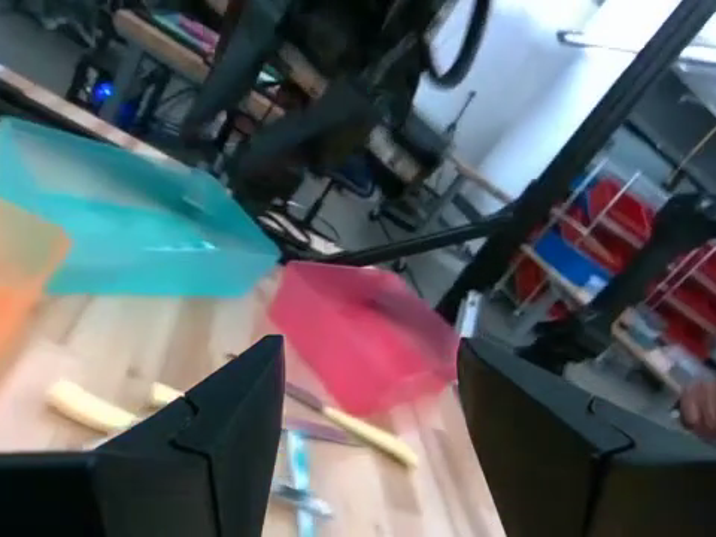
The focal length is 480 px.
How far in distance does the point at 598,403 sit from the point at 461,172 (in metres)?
3.905

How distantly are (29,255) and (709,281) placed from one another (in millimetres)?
6019

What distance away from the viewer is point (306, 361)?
20.63 inches

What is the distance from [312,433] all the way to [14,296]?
267 millimetres

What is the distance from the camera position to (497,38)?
4.574 meters

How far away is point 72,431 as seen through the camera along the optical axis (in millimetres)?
293

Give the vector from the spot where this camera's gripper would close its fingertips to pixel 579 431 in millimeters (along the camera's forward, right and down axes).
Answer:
(-45, 26, 1)

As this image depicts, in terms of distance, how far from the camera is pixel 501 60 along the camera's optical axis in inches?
182.16

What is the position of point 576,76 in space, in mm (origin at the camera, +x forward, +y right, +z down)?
(4533, 1984, -1749)

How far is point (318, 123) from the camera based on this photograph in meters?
0.244

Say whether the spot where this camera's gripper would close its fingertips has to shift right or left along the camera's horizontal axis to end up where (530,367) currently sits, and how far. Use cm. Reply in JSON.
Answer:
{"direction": "right", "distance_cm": 2.8}

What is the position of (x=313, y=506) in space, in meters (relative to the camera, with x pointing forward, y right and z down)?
(0.361, -0.034, 0.180)

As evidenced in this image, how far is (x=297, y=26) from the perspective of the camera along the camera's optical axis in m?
0.262

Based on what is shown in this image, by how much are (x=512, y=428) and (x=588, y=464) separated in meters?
0.020

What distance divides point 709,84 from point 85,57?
19.580ft

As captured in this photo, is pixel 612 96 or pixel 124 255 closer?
pixel 124 255

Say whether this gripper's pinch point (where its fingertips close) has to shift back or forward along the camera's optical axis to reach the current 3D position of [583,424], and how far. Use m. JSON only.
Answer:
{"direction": "back", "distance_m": 0.042}

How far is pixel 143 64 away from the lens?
1.747 meters

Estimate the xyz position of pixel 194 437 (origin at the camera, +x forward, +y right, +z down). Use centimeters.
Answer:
(6.0, -2.1, 2.2)

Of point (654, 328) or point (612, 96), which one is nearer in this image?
point (612, 96)

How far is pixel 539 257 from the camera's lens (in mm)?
4010

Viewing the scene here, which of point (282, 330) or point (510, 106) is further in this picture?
point (510, 106)

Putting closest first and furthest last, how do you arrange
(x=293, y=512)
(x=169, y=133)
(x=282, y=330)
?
(x=293, y=512)
(x=282, y=330)
(x=169, y=133)

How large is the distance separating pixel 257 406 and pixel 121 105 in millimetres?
2041

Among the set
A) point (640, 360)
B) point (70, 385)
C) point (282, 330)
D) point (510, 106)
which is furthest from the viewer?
point (510, 106)

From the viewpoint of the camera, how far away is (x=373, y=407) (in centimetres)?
50.2

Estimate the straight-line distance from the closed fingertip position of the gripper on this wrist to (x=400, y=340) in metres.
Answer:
0.617
